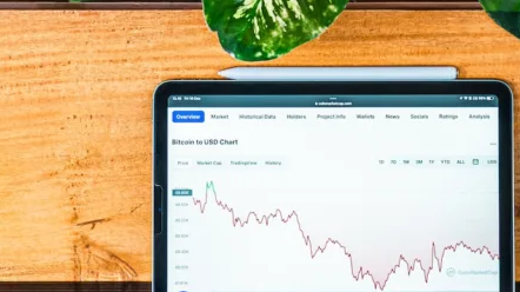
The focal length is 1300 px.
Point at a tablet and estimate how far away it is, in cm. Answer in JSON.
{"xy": [333, 207], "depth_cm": 90.1}
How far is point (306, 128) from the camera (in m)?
0.896
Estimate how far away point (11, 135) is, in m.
0.917
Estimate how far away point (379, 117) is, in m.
0.896
